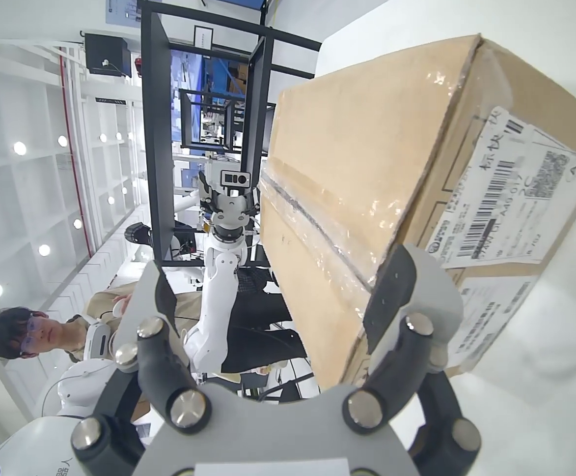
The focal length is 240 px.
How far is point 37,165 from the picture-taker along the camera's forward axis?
368.3 centimetres

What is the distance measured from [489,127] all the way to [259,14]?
432.2 centimetres

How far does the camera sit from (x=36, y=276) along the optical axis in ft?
12.194

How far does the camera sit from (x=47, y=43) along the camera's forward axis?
2.542 metres

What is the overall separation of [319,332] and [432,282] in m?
0.143

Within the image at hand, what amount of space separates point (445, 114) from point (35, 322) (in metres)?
1.252

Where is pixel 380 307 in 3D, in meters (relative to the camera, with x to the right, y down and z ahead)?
(0.035, 0.027, 0.090)

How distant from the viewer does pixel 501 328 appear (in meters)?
0.201

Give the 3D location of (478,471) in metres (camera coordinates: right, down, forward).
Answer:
(0.193, 0.236, 0.216)

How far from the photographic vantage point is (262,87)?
2.460 feet

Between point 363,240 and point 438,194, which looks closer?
point 438,194

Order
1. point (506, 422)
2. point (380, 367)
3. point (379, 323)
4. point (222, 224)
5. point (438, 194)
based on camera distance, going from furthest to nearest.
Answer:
point (222, 224), point (506, 422), point (438, 194), point (379, 323), point (380, 367)

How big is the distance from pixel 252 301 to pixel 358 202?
0.879m

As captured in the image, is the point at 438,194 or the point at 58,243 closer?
the point at 438,194

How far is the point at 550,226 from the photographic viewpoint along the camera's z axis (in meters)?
0.148

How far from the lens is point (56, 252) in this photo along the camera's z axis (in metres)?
4.150

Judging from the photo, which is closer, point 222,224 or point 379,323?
point 379,323

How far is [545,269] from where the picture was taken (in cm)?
17.5

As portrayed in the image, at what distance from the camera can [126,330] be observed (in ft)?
0.259

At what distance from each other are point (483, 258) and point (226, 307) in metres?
0.548

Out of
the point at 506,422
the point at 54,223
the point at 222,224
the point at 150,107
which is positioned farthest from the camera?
the point at 54,223

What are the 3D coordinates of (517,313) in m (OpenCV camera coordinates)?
(0.200, 0.066, 0.194)

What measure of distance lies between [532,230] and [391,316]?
5.65 inches
